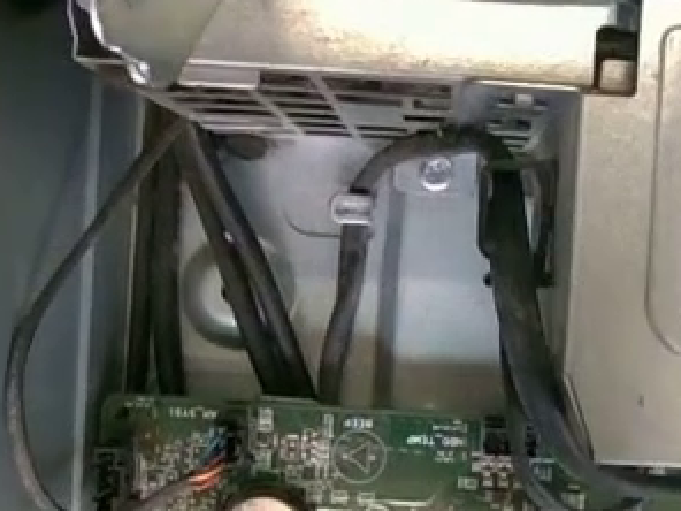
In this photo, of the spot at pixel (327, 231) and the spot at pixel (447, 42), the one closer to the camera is the spot at pixel (447, 42).
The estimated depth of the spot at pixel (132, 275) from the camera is 9.1in.
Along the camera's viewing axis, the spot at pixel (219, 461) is 7.7in out.
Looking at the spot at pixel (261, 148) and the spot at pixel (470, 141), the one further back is the spot at pixel (261, 148).
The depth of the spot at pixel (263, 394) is 8.8in.
